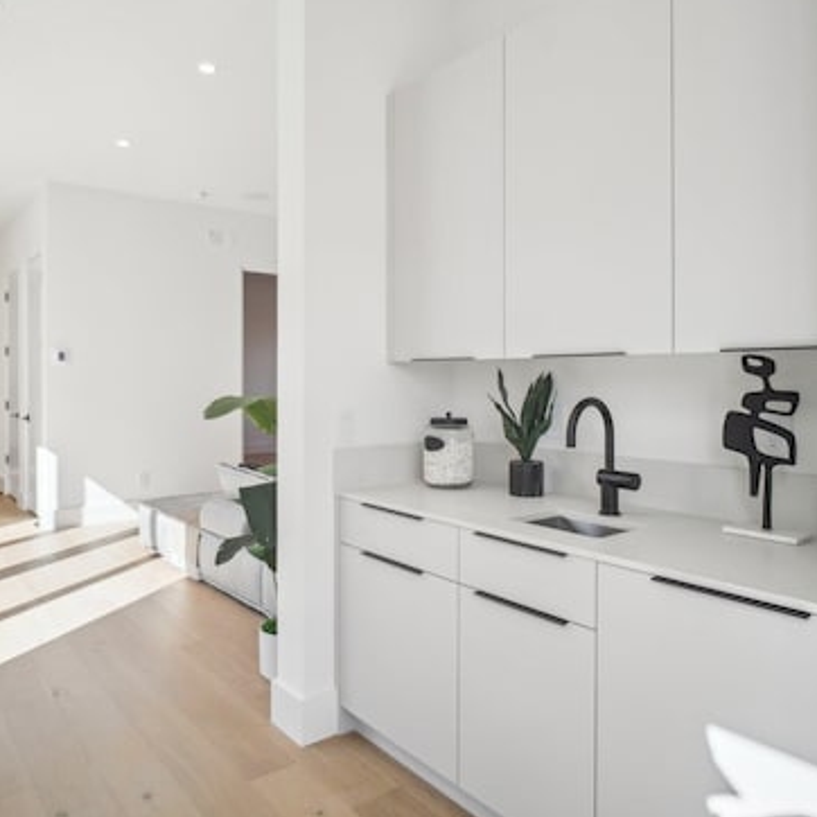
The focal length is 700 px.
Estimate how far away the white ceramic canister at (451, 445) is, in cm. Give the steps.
Endpoints: (449, 412), (449, 488)
True size ≈ 28.1 cm
Size in pixels = 488 − 412 = 76 px
Depth = focal length × true size ÷ size in pixels = 700 × 28.1 ÷ 76 = 258.8 cm
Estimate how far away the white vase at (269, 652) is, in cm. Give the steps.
Endpoints: (268, 624), (267, 680)
True size ≈ 23.0 cm
Size in pixels = √((268 − 267)² + (680 − 624)²) = 56 px
Depth = focal length × true size ÷ size in pixels = 700 × 23.0 ÷ 56 = 287.5 cm
